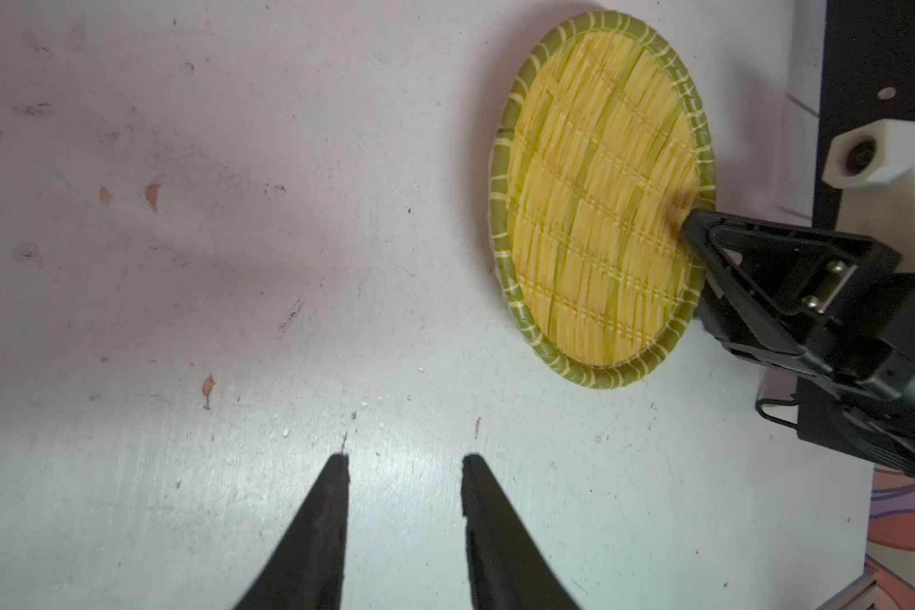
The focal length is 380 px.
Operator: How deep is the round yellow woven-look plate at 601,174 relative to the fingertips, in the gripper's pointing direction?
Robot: 0.144 meters
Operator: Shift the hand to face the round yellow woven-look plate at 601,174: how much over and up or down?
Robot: 0.108 meters to the right, 0.034 meters up
